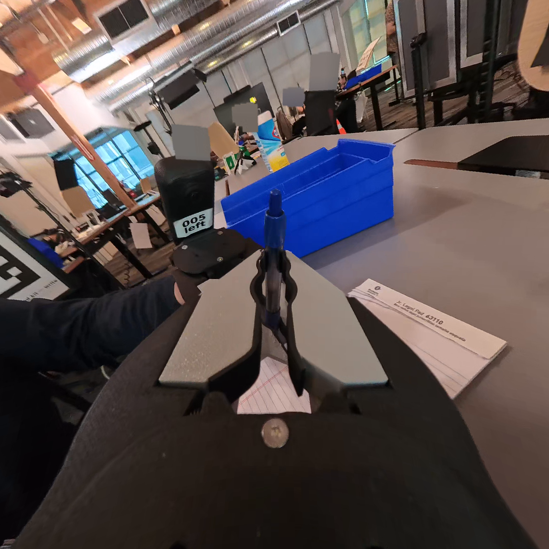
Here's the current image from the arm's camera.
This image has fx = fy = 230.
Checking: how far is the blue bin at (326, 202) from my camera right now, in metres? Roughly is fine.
0.32 m
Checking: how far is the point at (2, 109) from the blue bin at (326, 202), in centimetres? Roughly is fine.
574 cm
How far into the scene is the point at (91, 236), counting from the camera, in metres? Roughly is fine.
1.96 m
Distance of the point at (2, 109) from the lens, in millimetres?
3470 mm
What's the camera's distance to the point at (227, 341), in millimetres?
75 mm
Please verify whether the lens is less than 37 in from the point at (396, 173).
yes
